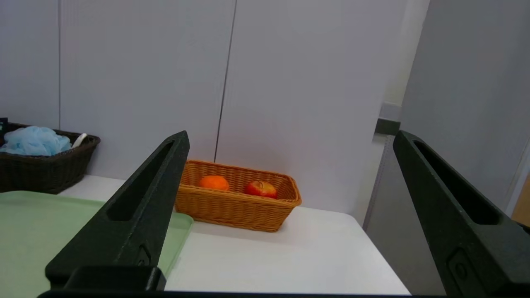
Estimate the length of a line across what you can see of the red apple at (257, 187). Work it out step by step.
Actual span ≈ 6.9 cm
Opposite edges: (246, 186), (276, 191)
Span in the image = √((276 − 246)² + (191 − 186)²) = 30 px
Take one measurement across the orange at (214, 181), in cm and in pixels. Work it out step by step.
Actual span ≈ 6.1 cm
Opposite edges: (201, 180), (228, 184)
Span in the image = √((228 − 201)² + (184 − 180)²) = 27 px
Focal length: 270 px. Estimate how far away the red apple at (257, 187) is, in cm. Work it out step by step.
Depth = focal length × actual span ÷ span in the image = 270 × 6.9 ÷ 30 = 62.1 cm
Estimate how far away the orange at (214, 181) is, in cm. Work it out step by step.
Depth = focal length × actual span ÷ span in the image = 270 × 6.1 ÷ 27 = 61.0 cm
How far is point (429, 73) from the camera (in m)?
1.059
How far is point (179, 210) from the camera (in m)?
0.565
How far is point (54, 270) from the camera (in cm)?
5.8
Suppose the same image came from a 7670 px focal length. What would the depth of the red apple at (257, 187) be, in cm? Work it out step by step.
Depth = focal length × actual span ÷ span in the image = 7670 × 6.9 ÷ 30 = 1764.1 cm
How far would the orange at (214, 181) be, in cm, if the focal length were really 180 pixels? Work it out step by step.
Depth = focal length × actual span ÷ span in the image = 180 × 6.1 ÷ 27 = 40.7 cm
